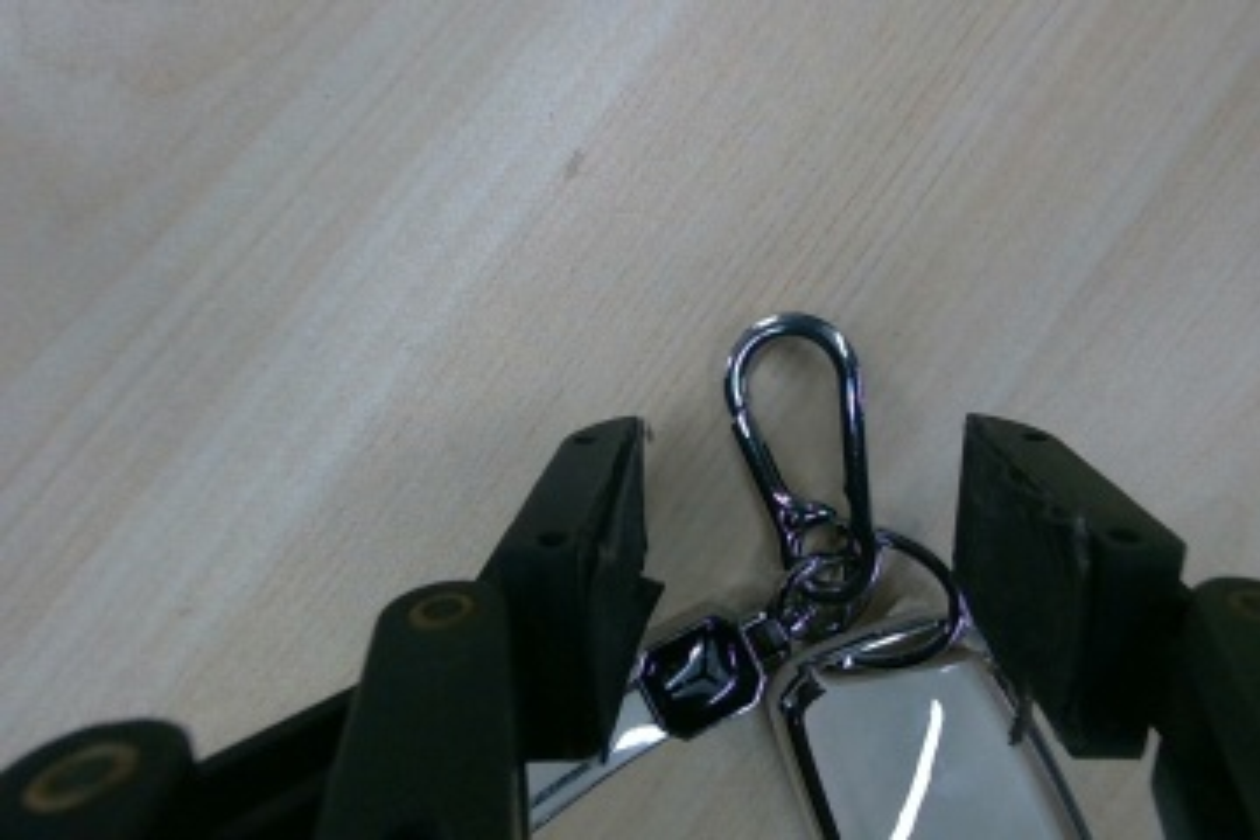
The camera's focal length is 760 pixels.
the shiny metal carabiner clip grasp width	18 millimeters
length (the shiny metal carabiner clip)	45 millimeters
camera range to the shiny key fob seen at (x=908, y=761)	117 millimeters
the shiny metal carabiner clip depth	118 millimeters
